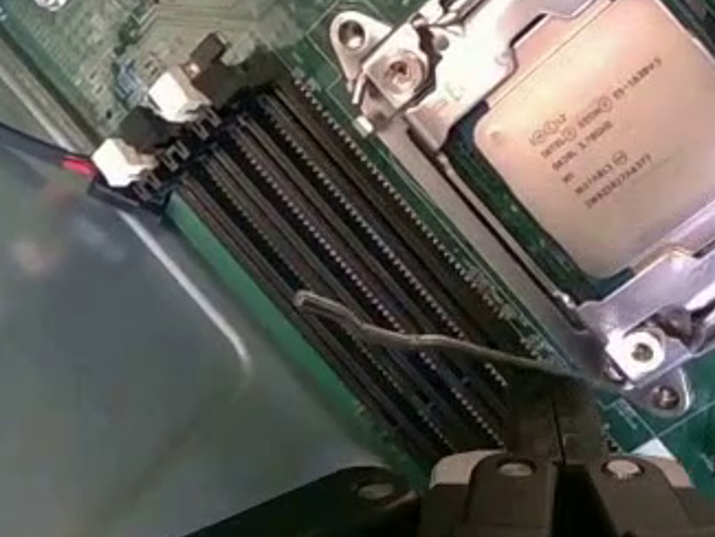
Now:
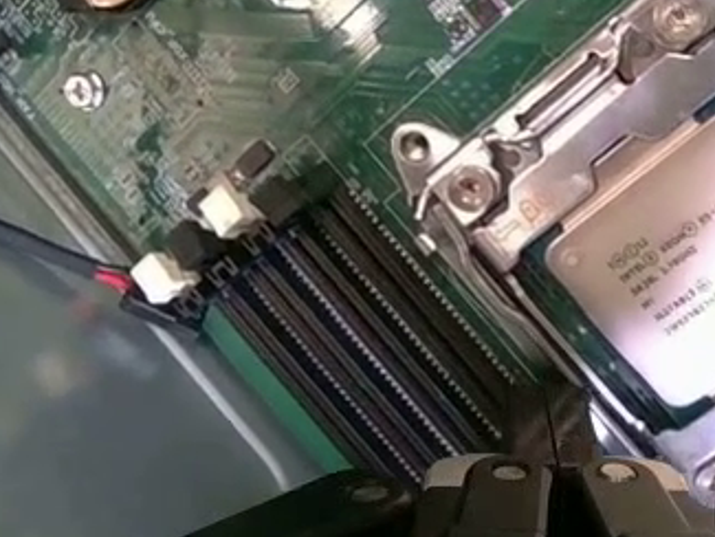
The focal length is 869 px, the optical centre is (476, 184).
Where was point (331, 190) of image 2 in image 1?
[275, 78]
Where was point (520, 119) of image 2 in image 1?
[443, 3]
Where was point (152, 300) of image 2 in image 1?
[113, 184]
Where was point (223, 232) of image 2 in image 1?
[171, 116]
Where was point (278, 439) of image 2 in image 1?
[240, 317]
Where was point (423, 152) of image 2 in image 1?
[360, 40]
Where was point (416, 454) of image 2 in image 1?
[366, 331]
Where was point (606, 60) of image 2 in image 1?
out of view
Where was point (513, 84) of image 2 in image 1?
out of view
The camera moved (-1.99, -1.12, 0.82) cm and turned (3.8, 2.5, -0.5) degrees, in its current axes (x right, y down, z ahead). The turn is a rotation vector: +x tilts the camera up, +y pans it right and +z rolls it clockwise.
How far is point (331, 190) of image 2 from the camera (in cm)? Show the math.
In image 1: (275, 78)
Lens distortion: small
Without the rotation = (275, 78) rotated by (-3.8, -2.5, 0.5) degrees = (237, 133)
Parallax in x = 237 - 331 = -94 px
Pixels from centre = 237 - 476 = -239 px
Depth = (focal length * move right - pixels from centre * move ahead) / parallax = (869 * (-1.99) - (-239) * 0.82) / (-94) = (-1729.31 - (-195.98)) / (-94) = -1533.33 / (-94) = 16.3 cm
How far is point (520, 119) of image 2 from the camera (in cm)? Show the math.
In image 1: (443, 3)
Lens distortion: small
Without the rotation = (443, 3) rotated by (-3.8, -2.5, 0.5) degrees = (407, 62)
Parallax in x = 407 - 520 = -113 px
Pixels from centre = 407 - 476 = -69 px
Depth = (focal length * move right - pixels from centre * move ahead) / parallax = (869 * (-1.99) - (-69) * 0.82) / (-113) = (-1729.31 - (-56.58)) / (-113) = -1672.73 / (-113) = 14.8 cm
